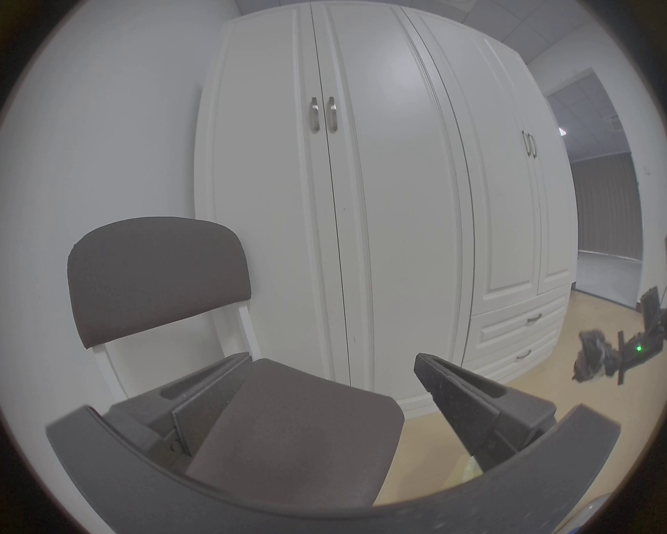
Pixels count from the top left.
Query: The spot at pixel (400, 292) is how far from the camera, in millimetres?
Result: The spot at pixel (400, 292) sits about 462 mm away.
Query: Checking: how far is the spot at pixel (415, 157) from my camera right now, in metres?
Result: Looks like 0.405 m.
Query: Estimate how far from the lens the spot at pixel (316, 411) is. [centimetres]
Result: It's 25.4 cm away.
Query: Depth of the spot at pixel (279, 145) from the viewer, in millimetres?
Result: 401 mm.
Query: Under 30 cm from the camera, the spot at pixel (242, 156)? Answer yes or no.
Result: No.
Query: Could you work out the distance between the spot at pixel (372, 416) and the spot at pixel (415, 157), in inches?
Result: Roughly 22.8 in.
